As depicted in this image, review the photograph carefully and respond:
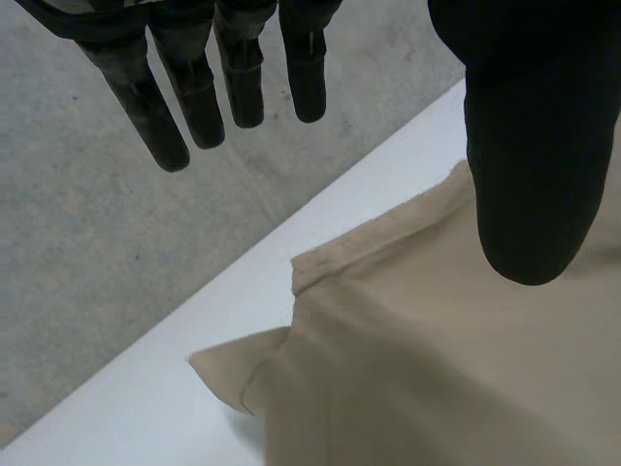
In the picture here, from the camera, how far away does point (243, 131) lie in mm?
612

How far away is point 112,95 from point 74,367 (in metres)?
0.385

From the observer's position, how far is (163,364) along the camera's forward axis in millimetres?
474

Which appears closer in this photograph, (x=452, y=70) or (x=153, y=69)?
(x=153, y=69)

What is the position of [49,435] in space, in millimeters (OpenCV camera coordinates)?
(-328, 250, 474)

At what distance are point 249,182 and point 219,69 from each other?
178 mm

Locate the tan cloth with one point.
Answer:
[437, 369]

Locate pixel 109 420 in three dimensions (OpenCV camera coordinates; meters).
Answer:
(-0.233, 0.213, 0.435)

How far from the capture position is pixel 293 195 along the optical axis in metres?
0.667

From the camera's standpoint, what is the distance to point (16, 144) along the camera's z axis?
1.564 ft

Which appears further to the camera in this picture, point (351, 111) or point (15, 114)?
point (351, 111)

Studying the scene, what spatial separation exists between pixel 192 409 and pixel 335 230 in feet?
0.910

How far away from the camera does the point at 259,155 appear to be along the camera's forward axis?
2.064 ft

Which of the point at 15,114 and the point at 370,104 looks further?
the point at 370,104

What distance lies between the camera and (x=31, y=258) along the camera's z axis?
0.498 m

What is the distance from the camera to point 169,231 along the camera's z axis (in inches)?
22.70

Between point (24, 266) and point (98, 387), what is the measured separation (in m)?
0.188

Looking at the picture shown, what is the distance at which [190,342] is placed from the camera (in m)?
0.487
